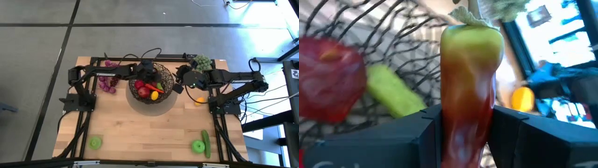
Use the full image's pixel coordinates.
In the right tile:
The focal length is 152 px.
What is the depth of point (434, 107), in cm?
8.8
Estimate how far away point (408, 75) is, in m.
0.252
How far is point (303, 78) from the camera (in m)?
0.123
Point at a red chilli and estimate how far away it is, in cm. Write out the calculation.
Location: (467, 102)
Edges: (441, 87), (492, 87)
Size in pixels = 492 - 441 = 51 px
True size: about 2.8 cm
Depth = focal length * true size / size in pixels = 152 * 2.8 / 51 = 8.3 cm
